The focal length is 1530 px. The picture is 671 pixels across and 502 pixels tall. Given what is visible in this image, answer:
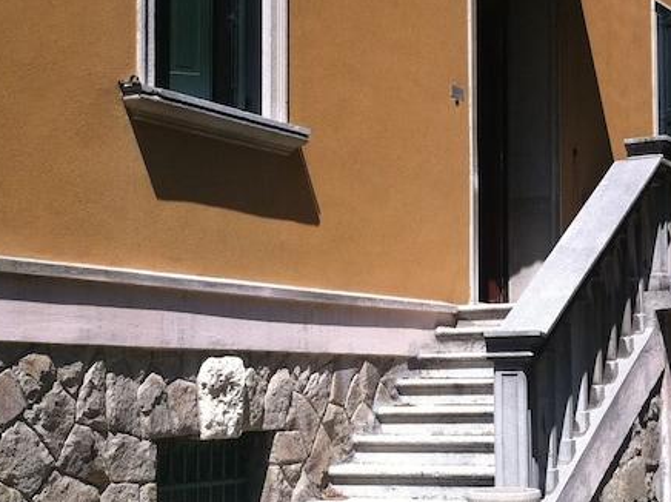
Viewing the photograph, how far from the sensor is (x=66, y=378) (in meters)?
6.45

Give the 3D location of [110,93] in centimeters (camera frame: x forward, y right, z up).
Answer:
(685, -100, 70)

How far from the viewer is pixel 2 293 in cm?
616

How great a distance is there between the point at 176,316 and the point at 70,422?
872 mm

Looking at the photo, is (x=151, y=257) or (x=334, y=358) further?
(x=334, y=358)

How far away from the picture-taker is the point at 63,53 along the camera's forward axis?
6.61m

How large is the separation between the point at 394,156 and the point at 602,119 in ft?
11.9

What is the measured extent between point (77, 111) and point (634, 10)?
748 centimetres

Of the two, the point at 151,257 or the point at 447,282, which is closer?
the point at 151,257

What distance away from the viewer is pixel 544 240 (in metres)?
11.5

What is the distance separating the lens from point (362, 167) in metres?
8.87

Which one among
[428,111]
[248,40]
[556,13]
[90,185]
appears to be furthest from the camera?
[556,13]

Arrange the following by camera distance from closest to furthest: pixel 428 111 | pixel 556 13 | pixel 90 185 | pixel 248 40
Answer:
1. pixel 90 185
2. pixel 248 40
3. pixel 428 111
4. pixel 556 13

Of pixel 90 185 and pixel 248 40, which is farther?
pixel 248 40

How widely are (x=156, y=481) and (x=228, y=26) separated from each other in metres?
2.39

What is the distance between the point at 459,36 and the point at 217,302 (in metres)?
3.45

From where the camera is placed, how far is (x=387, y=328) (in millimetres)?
8881

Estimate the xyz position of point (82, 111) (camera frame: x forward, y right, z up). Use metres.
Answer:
(6.67, -1.10, 0.60)

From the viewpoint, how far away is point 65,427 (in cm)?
642

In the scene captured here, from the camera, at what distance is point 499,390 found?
6853 mm

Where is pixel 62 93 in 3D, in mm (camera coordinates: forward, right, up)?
(6580, -1166, 674)

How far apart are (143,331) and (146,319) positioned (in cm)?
6

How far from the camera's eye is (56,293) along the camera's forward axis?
6.42m
